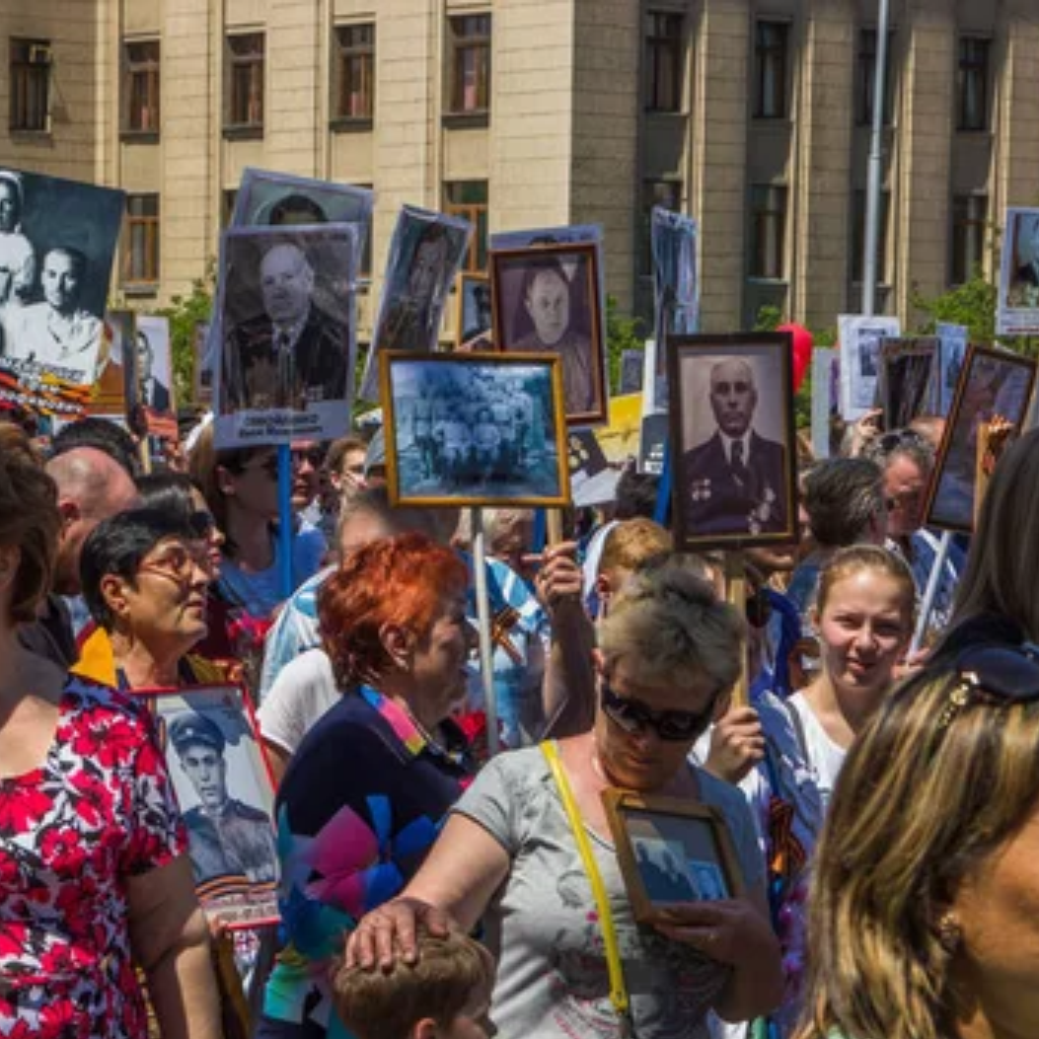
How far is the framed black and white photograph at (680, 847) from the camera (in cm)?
509.8
